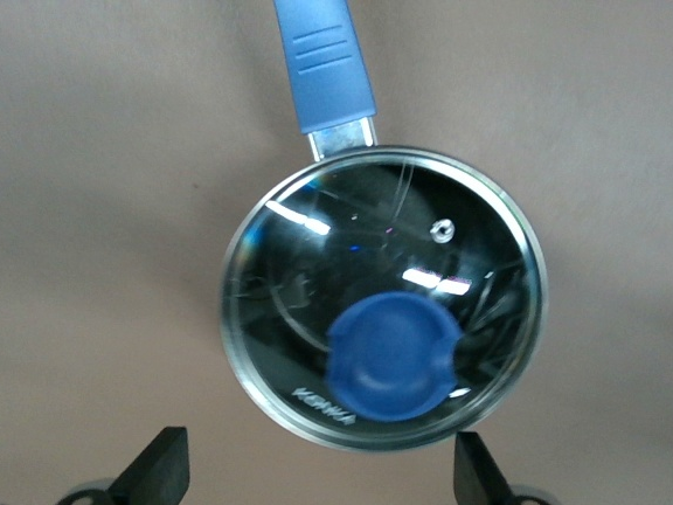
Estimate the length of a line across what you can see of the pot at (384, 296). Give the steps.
Actual size ≈ 14.7 cm
Opposite edges: (255, 207), (543, 263)
Size in the image = √((543 - 255)² + (263 - 207)²) = 293 px
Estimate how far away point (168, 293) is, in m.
0.321
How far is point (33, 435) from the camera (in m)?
0.356
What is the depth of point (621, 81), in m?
0.282
